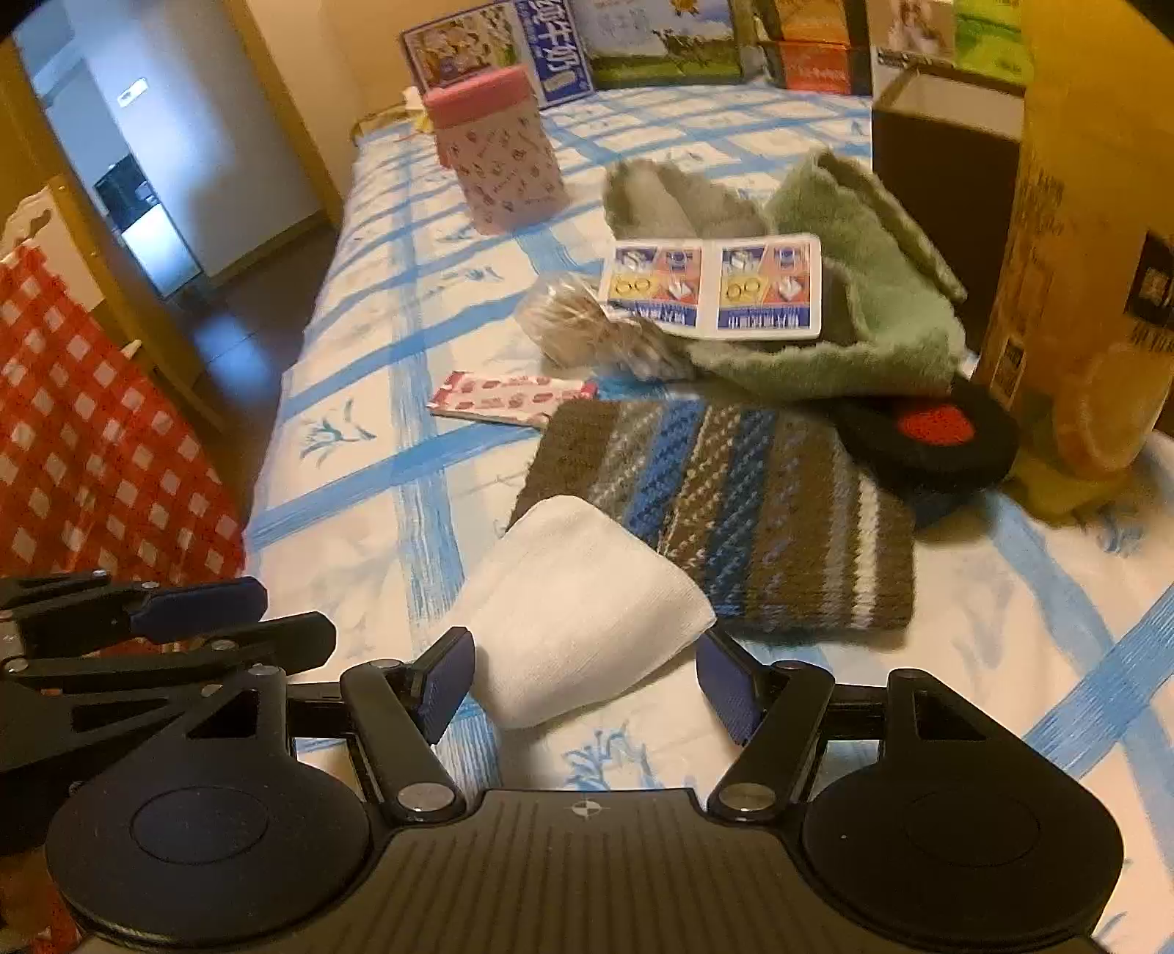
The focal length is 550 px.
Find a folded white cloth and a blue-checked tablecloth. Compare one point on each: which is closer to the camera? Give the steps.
Folded white cloth: pixel (580, 610), depth: about 16.3 cm
Blue-checked tablecloth: pixel (353, 514), depth: about 25.3 cm
Compare the depths: 16.3 < 25.3
Closer: folded white cloth
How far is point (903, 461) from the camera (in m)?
0.168
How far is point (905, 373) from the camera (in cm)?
17.6
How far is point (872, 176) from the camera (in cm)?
19.1
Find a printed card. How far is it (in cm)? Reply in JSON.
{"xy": [712, 287], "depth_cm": 22.3}
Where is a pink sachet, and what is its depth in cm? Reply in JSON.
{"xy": [507, 397], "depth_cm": 27.2}
